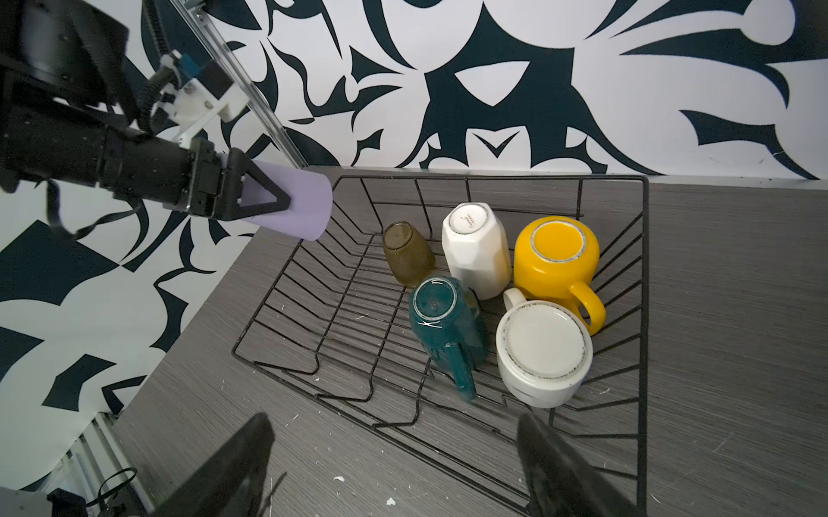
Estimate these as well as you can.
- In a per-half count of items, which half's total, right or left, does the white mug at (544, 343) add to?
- right
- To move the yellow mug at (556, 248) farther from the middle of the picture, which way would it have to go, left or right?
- right
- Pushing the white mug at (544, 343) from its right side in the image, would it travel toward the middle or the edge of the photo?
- the middle
